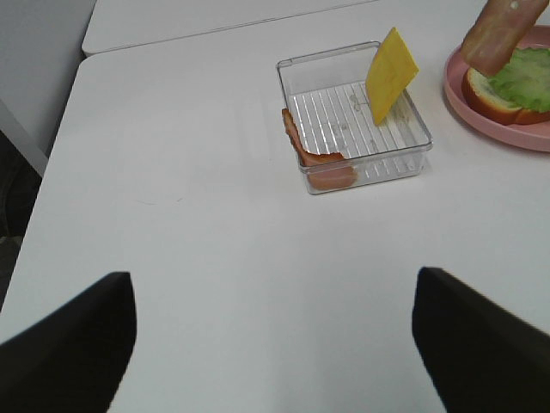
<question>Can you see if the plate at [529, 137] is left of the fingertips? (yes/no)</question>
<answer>no</answer>
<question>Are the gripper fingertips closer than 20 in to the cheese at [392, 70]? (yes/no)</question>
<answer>yes</answer>
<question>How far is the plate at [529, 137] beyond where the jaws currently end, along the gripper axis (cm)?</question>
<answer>31.2 cm ahead.</answer>
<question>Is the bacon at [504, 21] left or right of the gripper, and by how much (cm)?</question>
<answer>Best guess: 21.7 cm right.</answer>
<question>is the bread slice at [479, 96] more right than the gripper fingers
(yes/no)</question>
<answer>yes</answer>
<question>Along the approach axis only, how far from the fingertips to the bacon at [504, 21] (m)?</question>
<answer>About 0.316 m, forward only.</answer>
